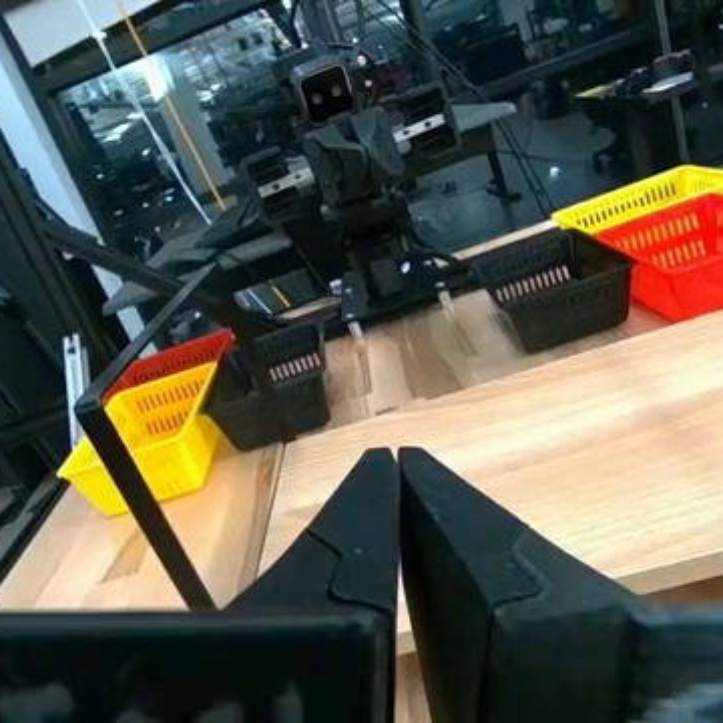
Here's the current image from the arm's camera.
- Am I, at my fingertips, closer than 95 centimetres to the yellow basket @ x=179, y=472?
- Yes.
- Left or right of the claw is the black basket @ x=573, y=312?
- Right.
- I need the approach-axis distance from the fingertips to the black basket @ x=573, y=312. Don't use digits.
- Forty centimetres.
